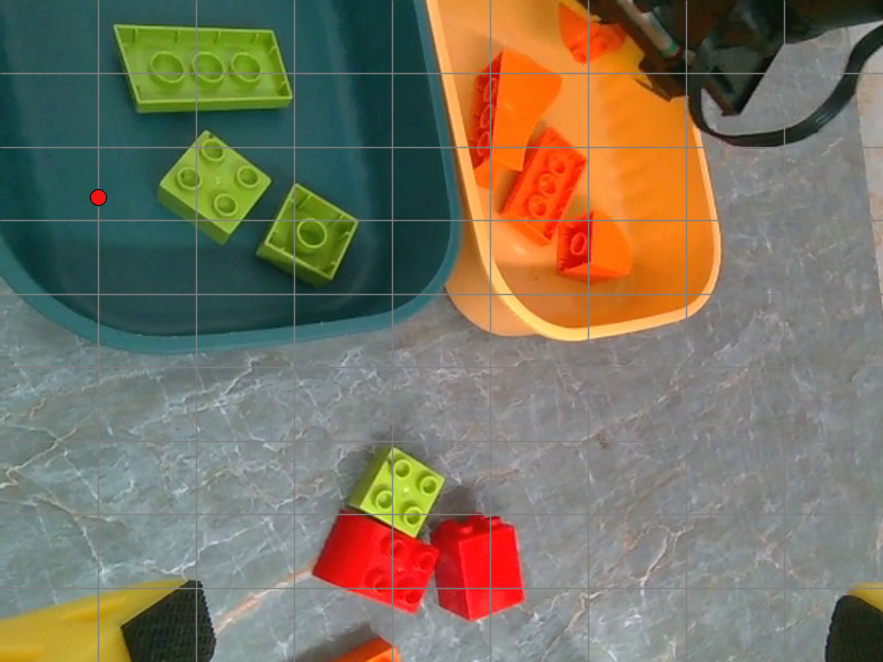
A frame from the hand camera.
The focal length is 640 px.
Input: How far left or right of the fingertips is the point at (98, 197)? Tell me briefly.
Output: 17.0 cm to the left, more or less.
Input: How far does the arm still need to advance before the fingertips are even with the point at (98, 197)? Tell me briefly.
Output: Approx. 18.8 cm.
